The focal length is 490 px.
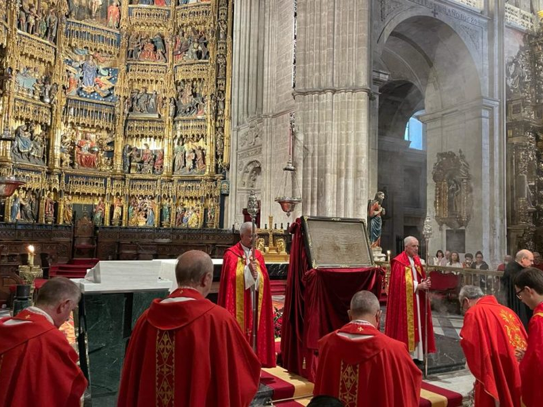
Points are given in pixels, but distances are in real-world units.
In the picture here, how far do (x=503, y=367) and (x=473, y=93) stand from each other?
1502cm

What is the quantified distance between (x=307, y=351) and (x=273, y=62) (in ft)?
44.8

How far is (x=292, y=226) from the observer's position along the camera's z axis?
5.44 meters

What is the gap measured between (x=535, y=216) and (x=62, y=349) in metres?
18.0

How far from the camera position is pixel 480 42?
55.6 feet

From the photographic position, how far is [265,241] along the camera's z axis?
43.0 ft

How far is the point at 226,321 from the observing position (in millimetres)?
2676

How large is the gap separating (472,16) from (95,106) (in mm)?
14276

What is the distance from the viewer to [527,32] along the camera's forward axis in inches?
704

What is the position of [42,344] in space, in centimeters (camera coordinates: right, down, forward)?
(-117, 72, 250)

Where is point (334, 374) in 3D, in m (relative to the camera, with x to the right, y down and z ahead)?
(0.39, 1.04, 2.96)

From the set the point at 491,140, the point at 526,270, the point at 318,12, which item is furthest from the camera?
the point at 491,140

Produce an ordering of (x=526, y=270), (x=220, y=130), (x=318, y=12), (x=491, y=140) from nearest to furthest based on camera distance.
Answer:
(x=526, y=270) < (x=318, y=12) < (x=491, y=140) < (x=220, y=130)

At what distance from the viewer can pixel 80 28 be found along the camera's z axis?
19.0m

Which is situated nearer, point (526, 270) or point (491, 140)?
point (526, 270)

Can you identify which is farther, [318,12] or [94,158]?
[94,158]

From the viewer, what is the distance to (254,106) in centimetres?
1886

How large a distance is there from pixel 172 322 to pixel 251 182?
16.1 metres

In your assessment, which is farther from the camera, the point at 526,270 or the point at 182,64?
the point at 182,64

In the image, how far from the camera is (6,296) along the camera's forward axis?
1024 centimetres

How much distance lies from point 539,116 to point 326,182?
957cm

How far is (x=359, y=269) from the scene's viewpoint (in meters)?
5.29

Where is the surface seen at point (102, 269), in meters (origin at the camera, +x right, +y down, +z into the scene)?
(-1.50, 0.59, 4.31)
